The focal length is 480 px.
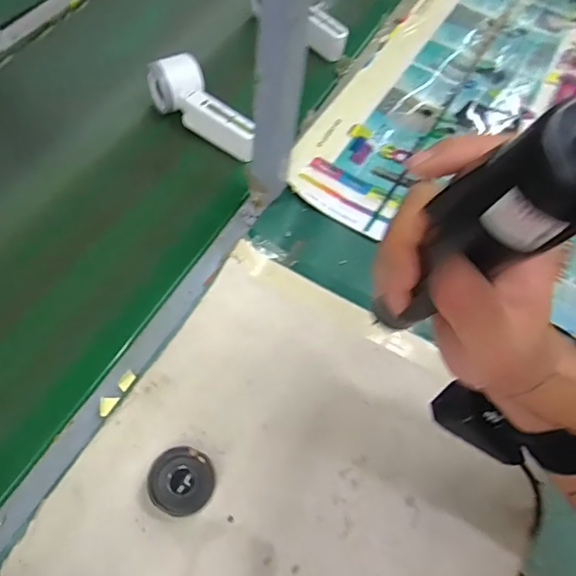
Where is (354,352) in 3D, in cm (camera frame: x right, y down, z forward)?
(6.0, 5.9, 45.0)

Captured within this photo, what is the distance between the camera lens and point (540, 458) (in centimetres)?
30.6

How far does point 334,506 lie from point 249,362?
0.134 m

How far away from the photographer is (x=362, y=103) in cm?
63.4

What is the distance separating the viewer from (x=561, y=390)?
0.272 metres

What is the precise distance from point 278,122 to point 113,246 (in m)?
0.189

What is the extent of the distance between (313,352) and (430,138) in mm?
332

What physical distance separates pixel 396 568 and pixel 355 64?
0.612m

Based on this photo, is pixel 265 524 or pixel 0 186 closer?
pixel 265 524

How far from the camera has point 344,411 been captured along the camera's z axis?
0.421 metres

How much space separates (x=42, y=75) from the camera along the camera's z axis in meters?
0.690

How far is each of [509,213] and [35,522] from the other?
36.8cm

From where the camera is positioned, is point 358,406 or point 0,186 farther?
point 0,186

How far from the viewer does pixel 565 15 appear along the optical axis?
0.805 meters

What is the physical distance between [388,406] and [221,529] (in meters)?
0.172

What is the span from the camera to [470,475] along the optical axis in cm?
40.9

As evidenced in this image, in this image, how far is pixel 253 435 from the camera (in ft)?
1.316

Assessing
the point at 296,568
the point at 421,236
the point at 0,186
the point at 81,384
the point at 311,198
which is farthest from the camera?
the point at 0,186

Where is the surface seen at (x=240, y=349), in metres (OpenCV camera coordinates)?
(-0.043, 0.055, 0.431)

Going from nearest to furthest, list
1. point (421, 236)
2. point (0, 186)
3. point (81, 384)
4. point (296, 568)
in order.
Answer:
point (421, 236), point (296, 568), point (81, 384), point (0, 186)

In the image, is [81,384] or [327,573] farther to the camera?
[81,384]

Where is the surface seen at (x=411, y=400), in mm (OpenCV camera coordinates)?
(106, 97, 429)

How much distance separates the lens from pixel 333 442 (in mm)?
407
